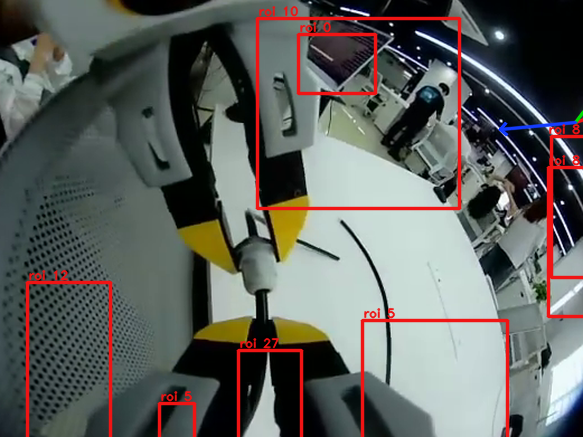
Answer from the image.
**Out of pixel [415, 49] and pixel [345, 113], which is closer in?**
Pixel [345, 113], I think.

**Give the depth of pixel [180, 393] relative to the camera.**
The camera is 0.04 m from pixel [180, 393].

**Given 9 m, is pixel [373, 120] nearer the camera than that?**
Yes

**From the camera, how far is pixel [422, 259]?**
Approximately 0.57 m.

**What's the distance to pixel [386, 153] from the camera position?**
Maybe 3.61 m.

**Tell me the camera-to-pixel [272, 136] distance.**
Pixel [272, 136] sits about 0.09 m away.

